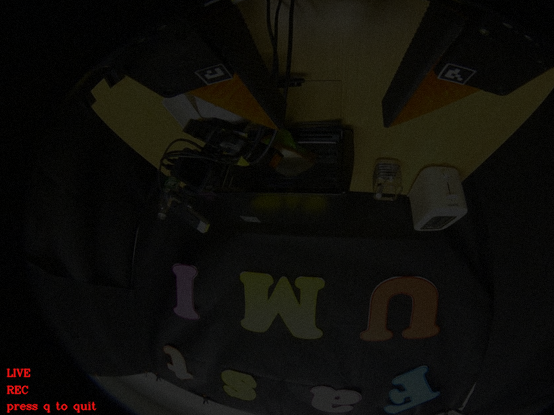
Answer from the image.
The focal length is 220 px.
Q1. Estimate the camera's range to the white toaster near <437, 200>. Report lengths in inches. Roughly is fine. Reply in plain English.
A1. Roughly 17 inches.

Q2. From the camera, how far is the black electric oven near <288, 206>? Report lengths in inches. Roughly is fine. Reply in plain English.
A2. It's about 18 inches away.

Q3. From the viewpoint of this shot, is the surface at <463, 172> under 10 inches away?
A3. No

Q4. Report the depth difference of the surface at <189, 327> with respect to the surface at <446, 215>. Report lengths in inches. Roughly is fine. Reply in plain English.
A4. It's 16 inches farther away.

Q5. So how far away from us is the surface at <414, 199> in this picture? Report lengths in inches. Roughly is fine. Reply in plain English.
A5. 23 inches or so.

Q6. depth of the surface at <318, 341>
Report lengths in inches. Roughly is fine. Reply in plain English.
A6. I'd estimate 27 inches.

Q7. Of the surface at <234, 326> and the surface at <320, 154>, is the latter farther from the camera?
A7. No

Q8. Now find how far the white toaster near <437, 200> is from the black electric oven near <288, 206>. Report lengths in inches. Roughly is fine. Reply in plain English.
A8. Estimated: 15 inches.

